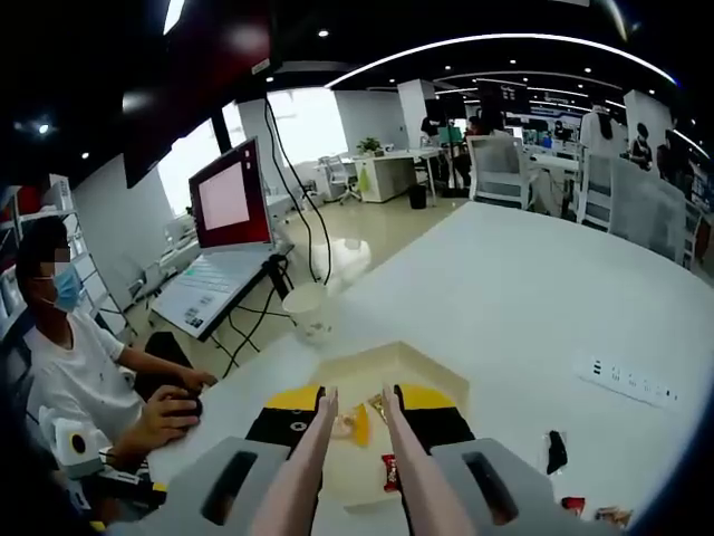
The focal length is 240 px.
Camera distance of the point at column 514, row 107?
Answer: 1.53 metres.
which is nearer, the point at column 173, row 191 or the point at column 235, row 284
Answer: The point at column 235, row 284.
The point at column 201, row 137 from the point at column 173, row 191, distance?
Answer: 1.04 metres.
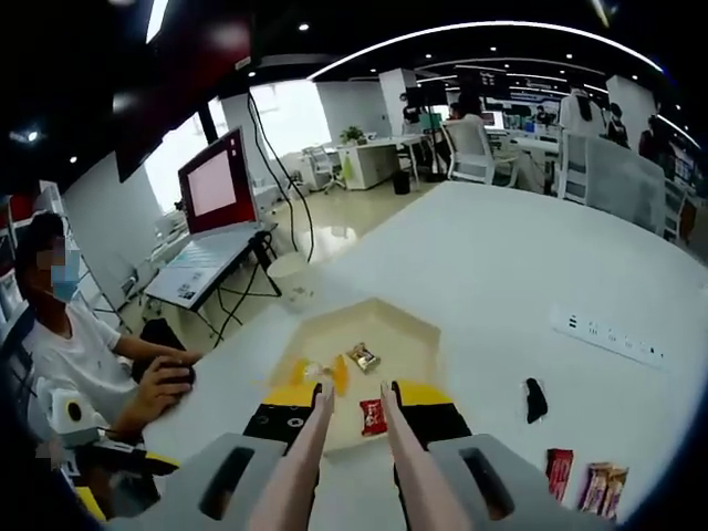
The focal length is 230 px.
Camera distance of the point at column 405, row 167?
Answer: 4.23 metres.
which is nearer, the point at column 245, row 114 or the point at column 262, row 386
Answer: The point at column 262, row 386.
The point at column 262, row 386 from the point at column 420, row 163, distance?
Answer: 4.34 metres.
